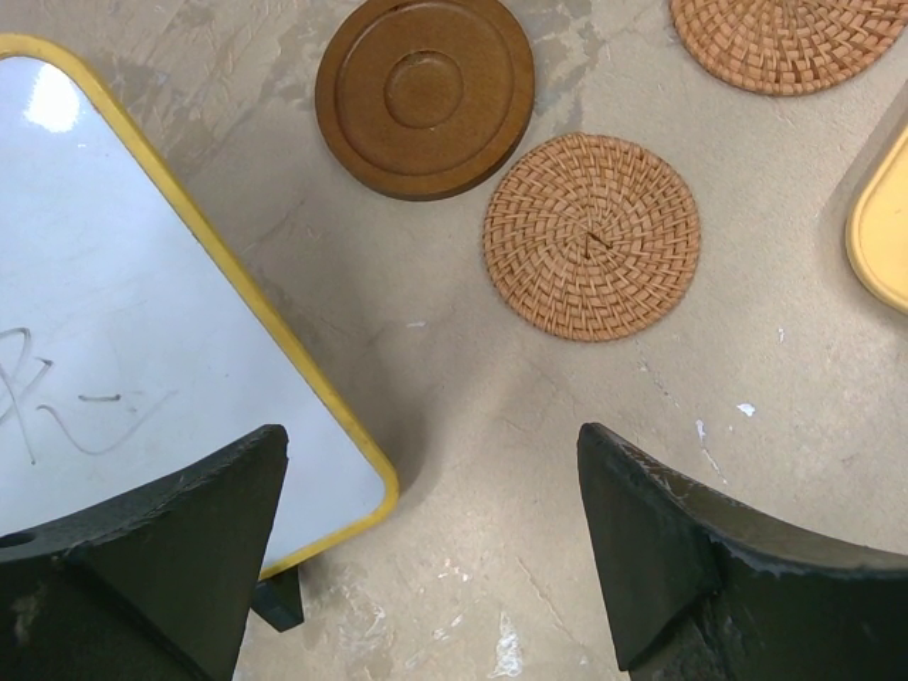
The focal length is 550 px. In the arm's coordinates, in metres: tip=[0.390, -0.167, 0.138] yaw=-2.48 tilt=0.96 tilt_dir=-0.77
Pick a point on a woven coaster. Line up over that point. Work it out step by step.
Woven coaster: pixel (590, 240)
Where the gripper would land: (489, 425)
Gap right in the picture ≈ 0.049 m
Gap up in the picture ≈ 0.086 m
Picture right, in the arm's axes = (cos(yaw), sin(yaw)) = (cos(-2.48), sin(-2.48)) = (-0.789, -0.614)
Picture up, in the arm's axes = (-sin(yaw), cos(yaw)) = (0.614, -0.789)
Move = gap right × picture right + gap up × picture up = 0.049 × (-0.789, -0.614) + 0.086 × (0.614, -0.789) = (0.014, -0.098) m
Target = tip + move = (0.390, -0.167) + (0.014, -0.098) = (0.404, -0.265) m
Length of the move = √(0.014² + (-0.098)²) = 0.099 m
Lined up before the move (within 0.02 m)? 0.099 ≥ 0.02, so no
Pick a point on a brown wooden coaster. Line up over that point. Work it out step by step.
Brown wooden coaster: pixel (423, 84)
Where the gripper would land: (489, 425)
Gap right in the picture ≈ -0.030 m
Gap up in the picture ≈ 0.169 m
Picture right, in the arm's axes = (cos(yaw), sin(yaw)) = (cos(-2.48), sin(-2.48)) = (-0.789, -0.614)
Picture up, in the arm's axes = (-sin(yaw), cos(yaw)) = (0.614, -0.789)
Move = gap right × picture right + gap up × picture up = -0.030 × (-0.789, -0.614) + 0.169 × (0.614, -0.789) = (0.127, -0.115) m
Target = tip + move = (0.390, -0.167) + (0.127, -0.115) = (0.517, -0.282) m
Length of the move = √(0.127² + (-0.115)²) = 0.171 m
Lined up before the move (within 0.02 m)? 0.171 ≥ 0.02, so no
